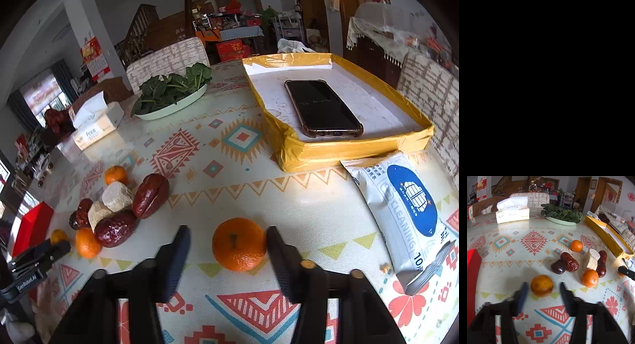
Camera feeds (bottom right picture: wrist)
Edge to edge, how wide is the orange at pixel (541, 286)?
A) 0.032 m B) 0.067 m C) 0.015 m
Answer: A
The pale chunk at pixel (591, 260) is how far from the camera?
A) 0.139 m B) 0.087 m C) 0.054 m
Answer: A
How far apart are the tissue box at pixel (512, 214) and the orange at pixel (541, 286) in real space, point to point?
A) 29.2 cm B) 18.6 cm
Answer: A
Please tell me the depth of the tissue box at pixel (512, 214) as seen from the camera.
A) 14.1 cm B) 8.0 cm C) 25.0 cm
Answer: C
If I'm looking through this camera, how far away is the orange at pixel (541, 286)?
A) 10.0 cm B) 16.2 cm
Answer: A
